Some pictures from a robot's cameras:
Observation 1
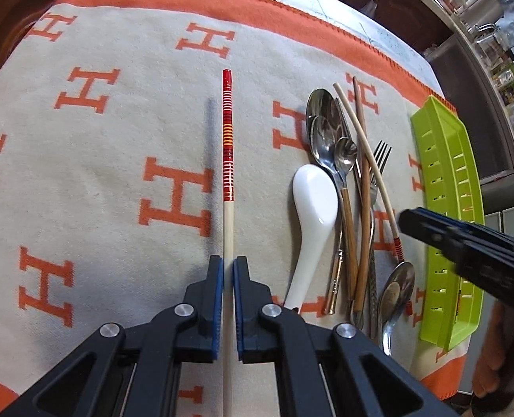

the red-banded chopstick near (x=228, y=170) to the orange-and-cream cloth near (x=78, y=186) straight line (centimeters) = 9.4
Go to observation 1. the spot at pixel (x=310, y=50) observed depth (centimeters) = 20.9
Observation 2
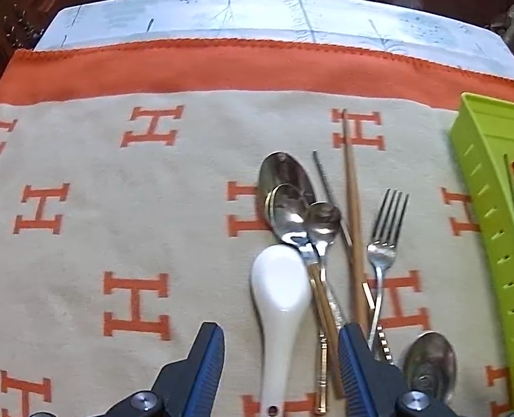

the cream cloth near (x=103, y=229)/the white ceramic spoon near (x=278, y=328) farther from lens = cream cloth
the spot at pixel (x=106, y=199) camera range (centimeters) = 24.8
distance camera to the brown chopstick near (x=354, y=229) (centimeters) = 24.0
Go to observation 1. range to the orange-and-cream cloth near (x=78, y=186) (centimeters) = 11.9
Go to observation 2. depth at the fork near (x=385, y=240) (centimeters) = 24.0
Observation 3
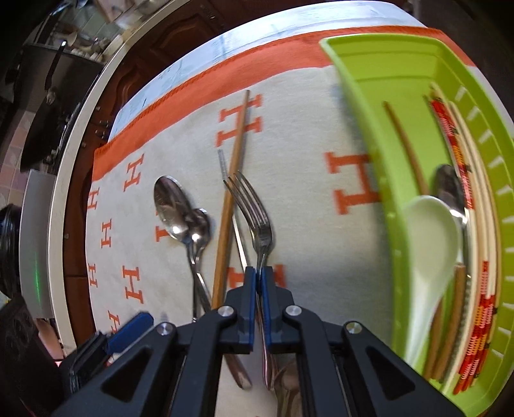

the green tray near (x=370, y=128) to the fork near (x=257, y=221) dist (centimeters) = 8.9
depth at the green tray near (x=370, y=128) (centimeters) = 7.4
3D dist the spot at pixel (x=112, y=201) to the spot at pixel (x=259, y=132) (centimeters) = 24.8
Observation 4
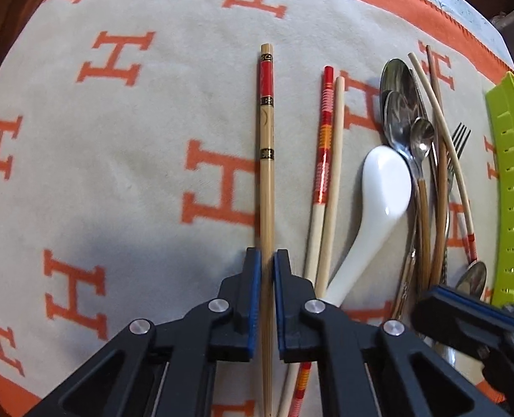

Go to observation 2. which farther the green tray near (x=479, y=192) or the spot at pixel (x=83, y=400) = green tray near (x=479, y=192)
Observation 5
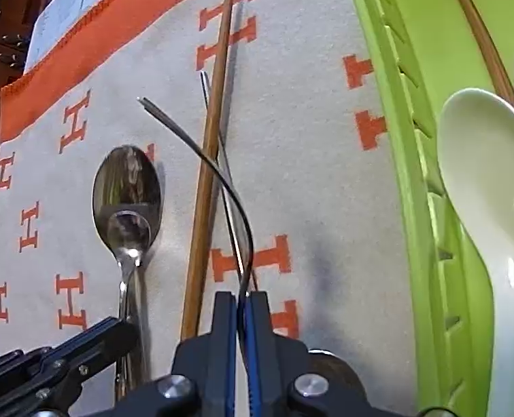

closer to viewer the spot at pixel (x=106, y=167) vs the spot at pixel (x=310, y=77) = spot at pixel (x=310, y=77)
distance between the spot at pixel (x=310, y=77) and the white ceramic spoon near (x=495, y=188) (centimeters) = 9.6
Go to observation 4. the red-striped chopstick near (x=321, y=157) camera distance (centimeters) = 13.5
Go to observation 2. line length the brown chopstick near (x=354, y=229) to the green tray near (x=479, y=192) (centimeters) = 11.4
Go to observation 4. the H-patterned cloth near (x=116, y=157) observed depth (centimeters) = 11.9
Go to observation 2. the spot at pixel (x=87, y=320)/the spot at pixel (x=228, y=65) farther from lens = spot at pixel (x=228, y=65)
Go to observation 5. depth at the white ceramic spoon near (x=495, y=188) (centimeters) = 11.1
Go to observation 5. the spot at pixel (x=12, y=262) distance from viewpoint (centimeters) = 35.5
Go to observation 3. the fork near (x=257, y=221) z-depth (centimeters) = 13.1
